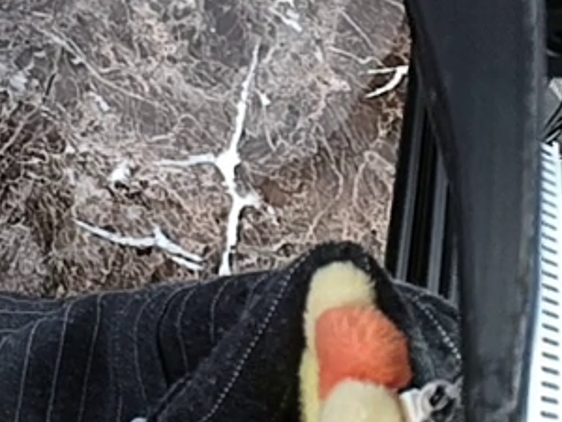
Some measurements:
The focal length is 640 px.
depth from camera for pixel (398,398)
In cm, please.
7.5
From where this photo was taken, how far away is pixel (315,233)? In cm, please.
38.8
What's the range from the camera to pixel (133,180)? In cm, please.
35.3
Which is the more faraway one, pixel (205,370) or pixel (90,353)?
pixel (90,353)
